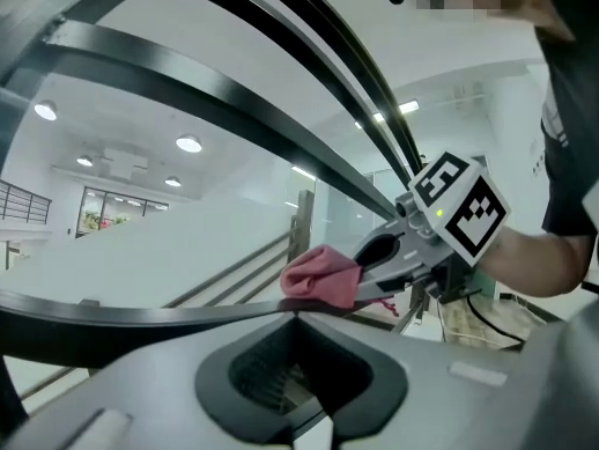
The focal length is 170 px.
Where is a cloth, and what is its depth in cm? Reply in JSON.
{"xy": [319, 275], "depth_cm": 18.4}
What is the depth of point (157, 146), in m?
3.945
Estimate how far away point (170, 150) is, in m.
4.217
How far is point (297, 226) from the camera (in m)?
2.008
